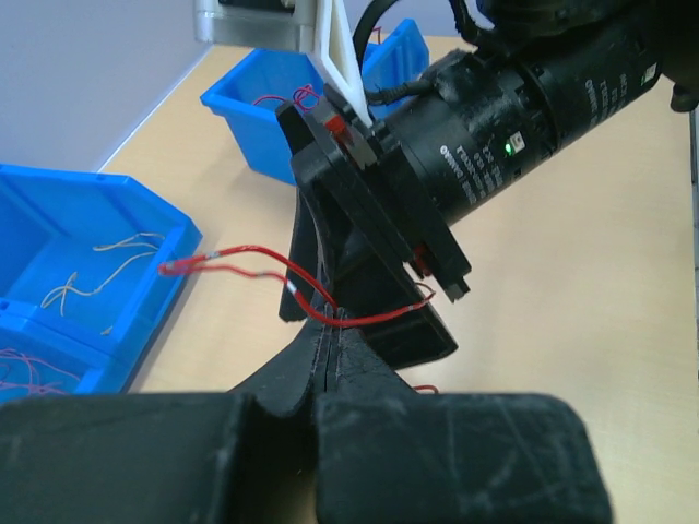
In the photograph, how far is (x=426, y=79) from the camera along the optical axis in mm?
175

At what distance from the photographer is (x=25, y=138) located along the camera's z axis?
0.50 m

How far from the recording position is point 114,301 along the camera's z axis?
0.45 m

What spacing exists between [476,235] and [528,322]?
4.12 inches

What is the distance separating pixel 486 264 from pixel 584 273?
0.09 meters

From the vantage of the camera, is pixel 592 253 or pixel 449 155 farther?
pixel 592 253

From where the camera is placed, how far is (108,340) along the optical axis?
35.8 centimetres

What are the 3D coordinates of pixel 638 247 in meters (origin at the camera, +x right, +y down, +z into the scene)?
(0.270, -0.020, 0.399)

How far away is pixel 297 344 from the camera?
107mm

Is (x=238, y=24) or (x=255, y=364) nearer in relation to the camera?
(x=238, y=24)

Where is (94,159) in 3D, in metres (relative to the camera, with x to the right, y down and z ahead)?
(-0.358, -0.150, 0.587)

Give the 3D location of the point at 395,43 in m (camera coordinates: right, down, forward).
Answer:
(0.047, -0.245, 0.461)

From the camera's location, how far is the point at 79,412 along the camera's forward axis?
0.03m

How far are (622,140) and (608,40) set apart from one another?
0.38 m

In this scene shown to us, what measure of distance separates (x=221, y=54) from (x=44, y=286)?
471mm

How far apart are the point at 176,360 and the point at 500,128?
36.2cm

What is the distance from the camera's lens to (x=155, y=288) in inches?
15.82

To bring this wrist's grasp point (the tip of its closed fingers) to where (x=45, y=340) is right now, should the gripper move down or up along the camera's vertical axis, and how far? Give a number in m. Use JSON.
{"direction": "down", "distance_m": 0.039}

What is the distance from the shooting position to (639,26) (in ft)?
0.52

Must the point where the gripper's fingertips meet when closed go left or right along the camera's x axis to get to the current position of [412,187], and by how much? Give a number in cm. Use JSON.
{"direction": "right", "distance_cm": 2.8}

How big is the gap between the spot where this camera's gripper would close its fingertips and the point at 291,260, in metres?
0.09

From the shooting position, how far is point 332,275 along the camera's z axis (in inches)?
6.49

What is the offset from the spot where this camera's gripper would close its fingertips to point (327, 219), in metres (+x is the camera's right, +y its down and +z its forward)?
(-0.003, -0.033, 0.002)

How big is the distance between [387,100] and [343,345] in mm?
110

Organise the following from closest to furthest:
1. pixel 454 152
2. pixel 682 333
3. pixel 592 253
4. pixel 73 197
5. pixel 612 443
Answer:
pixel 454 152, pixel 612 443, pixel 682 333, pixel 592 253, pixel 73 197

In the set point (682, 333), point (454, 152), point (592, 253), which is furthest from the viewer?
point (592, 253)

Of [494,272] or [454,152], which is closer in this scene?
[454,152]
